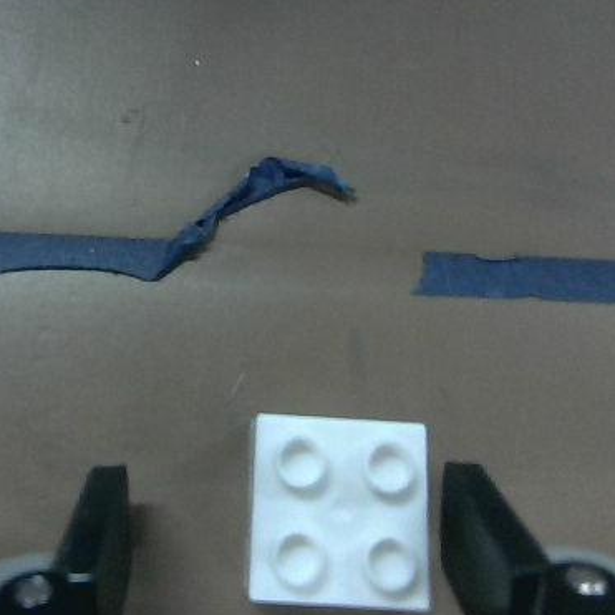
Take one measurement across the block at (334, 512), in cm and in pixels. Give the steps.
Real size ≈ 3.2 cm
Edges: (252, 510), (426, 515)
Size in the image = √((426 - 252)² + (515 - 510)²) = 174 px
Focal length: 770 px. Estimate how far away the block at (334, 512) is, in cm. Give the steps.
Depth = focal length × real size / size in the image = 770 × 3.2 / 174 = 14.2 cm
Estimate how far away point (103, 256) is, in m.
0.173
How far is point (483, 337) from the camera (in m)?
0.169
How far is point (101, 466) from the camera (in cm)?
15.9
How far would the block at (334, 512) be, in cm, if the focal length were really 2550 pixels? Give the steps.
Depth = focal length × real size / size in the image = 2550 × 3.2 / 174 = 46.9 cm
